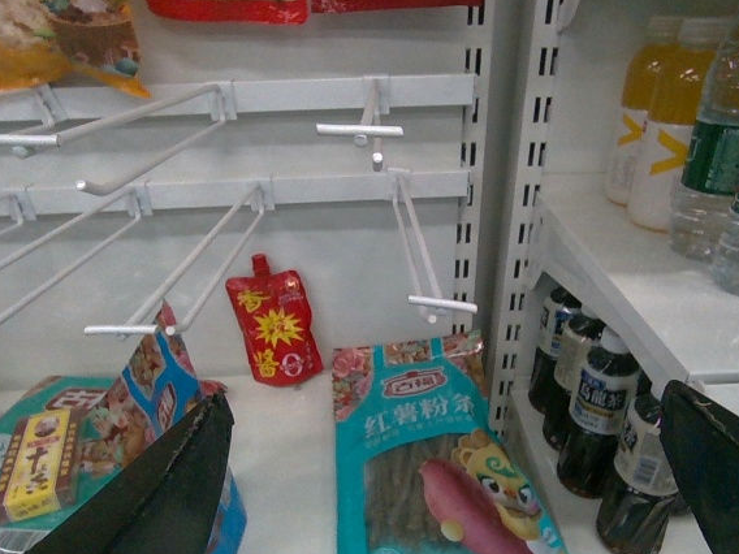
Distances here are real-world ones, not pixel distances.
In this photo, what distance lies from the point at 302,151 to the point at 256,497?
1.195 feet

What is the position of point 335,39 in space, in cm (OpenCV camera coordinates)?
(-3.3, -23.2, 52.0)

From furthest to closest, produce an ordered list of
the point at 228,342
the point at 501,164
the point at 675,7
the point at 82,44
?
the point at 228,342 > the point at 501,164 > the point at 675,7 > the point at 82,44

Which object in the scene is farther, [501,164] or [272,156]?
[501,164]

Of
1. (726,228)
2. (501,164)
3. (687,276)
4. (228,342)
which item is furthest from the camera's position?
(228,342)

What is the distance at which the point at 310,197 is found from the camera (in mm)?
575

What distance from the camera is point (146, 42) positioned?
0.511 meters

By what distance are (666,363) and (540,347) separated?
0.345 metres

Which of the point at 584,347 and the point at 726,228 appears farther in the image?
the point at 584,347

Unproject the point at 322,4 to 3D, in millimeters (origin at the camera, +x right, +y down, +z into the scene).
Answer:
(-42, -244, 478)

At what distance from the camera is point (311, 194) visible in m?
0.574

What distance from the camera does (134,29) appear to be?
0.507 m

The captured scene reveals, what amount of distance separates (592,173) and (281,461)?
483 millimetres

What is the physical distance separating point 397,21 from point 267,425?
466 millimetres

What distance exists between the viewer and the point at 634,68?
1.652 feet

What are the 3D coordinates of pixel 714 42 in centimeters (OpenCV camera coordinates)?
(28.0, -19.1, 41.5)

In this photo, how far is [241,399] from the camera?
2.181 feet

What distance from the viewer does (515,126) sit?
0.594m

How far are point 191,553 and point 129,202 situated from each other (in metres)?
0.547

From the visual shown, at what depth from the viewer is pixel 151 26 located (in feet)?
1.660

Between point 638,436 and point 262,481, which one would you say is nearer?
point 638,436

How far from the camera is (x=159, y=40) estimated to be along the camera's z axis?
0.511 meters

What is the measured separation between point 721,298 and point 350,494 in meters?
0.367
